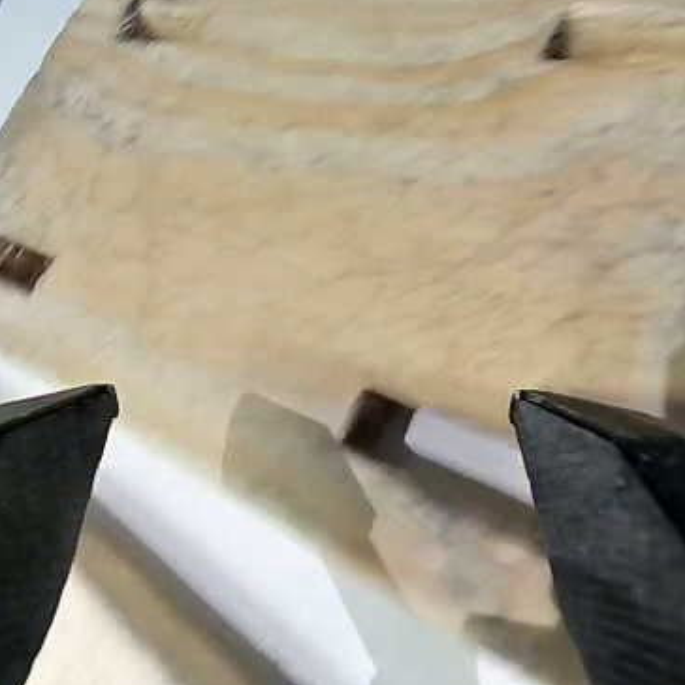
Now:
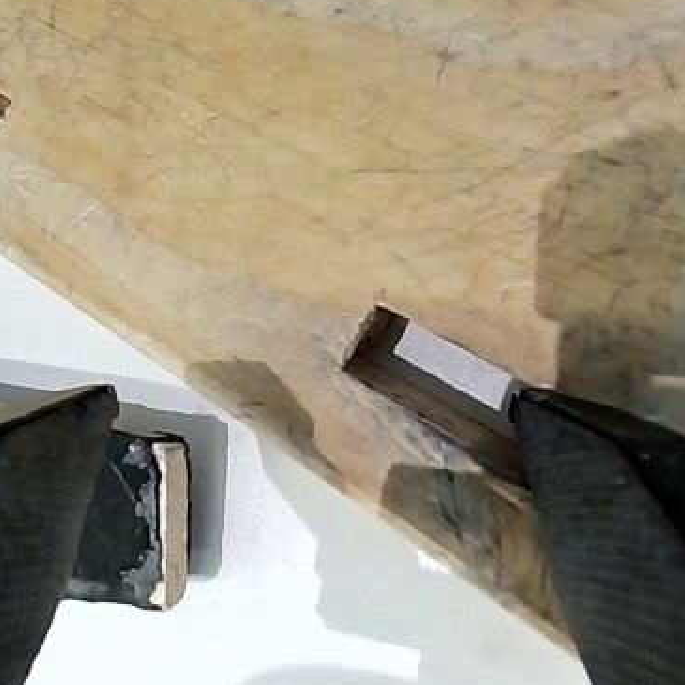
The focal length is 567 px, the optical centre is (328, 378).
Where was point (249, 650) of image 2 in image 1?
out of view
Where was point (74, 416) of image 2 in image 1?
on the gripper
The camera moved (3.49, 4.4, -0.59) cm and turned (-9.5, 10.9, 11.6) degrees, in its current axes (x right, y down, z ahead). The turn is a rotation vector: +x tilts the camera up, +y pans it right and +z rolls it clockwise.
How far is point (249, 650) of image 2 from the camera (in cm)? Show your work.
In image 1: out of view, so can't triangulate
Estimated depth ≈ 12.0 cm
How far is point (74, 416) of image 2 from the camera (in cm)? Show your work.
In image 1: it moves with the camera, so can't triangulate
Estimated depth ≈ 8.8 cm
